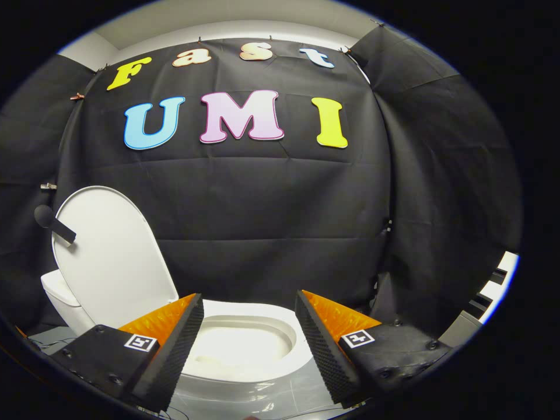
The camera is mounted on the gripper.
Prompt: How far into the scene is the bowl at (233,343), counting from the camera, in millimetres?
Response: 434 mm

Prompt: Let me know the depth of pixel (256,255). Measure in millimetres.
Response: 783 mm

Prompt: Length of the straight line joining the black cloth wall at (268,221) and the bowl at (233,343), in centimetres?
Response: 54.8 cm

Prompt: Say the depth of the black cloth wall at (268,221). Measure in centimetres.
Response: 78.6 cm

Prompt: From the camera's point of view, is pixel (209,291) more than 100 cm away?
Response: no

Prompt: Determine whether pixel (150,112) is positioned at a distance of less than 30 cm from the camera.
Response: no

